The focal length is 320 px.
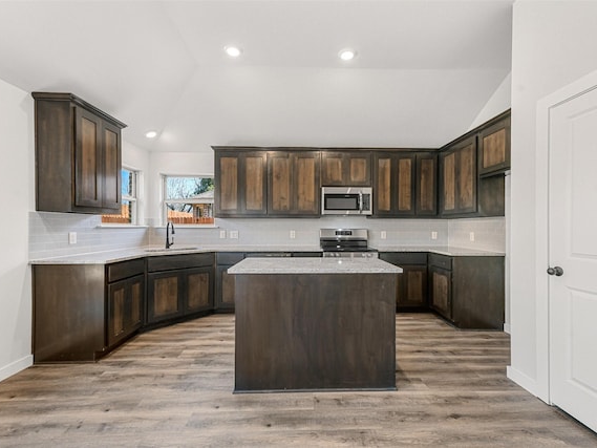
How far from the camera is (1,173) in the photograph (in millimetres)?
2590

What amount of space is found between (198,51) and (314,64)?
1224 millimetres

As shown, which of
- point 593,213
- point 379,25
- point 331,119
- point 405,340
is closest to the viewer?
point 593,213

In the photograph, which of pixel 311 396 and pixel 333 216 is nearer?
pixel 311 396

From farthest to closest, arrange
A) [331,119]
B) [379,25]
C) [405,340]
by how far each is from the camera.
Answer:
[331,119]
[405,340]
[379,25]

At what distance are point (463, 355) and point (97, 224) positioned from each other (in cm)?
421

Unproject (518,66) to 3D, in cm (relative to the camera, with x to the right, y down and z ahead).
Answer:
(176, -126, 249)

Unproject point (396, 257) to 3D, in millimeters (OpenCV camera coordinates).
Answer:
(1377, 475, 4421)

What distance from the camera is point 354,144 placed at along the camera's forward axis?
15.4ft

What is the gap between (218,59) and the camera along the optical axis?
343 centimetres

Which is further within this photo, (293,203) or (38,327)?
(293,203)

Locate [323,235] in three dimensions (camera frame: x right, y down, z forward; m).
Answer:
(0.40, 0.18, 4.98)

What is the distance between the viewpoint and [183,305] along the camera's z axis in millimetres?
4070

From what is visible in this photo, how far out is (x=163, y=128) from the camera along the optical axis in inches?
176

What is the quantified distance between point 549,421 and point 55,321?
3928 mm

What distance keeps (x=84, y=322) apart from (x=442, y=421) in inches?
119

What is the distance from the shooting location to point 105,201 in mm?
3387

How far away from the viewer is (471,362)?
2831 mm

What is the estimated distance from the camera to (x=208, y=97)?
3.99m

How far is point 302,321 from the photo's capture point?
92.9 inches

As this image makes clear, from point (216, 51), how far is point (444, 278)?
12.3ft

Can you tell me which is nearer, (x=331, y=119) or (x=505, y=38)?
(x=505, y=38)

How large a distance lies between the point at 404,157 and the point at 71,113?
4.06m
